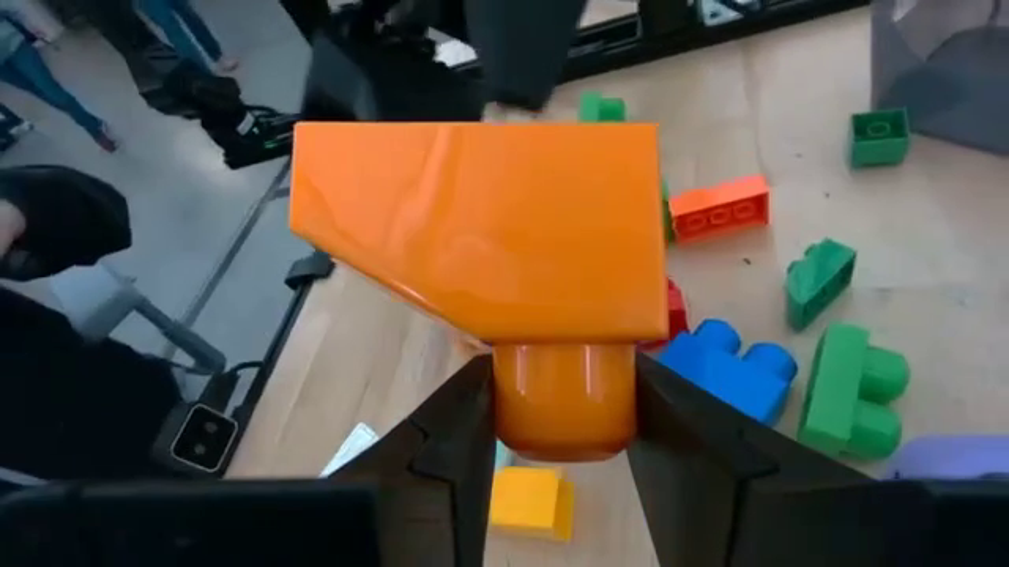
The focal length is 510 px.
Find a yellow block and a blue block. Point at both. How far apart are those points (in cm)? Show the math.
Yellow block: pixel (530, 493), depth: about 27.9 cm
Blue block: pixel (748, 380), depth: about 27.0 cm
Gap in the image plane: about 13.2 cm
Depth gap = 27.9 - 27.0 = 0.9 cm
Distance = sqrt(gap in the image plane^2 + depth gap^2) = sqrt(13.2^2 + 0.9^2) = 13.2 cm
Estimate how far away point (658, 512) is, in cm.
8.3
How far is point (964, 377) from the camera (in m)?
0.259
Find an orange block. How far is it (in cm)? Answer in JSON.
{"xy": [727, 207], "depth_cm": 35.3}
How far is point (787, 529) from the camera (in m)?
0.050
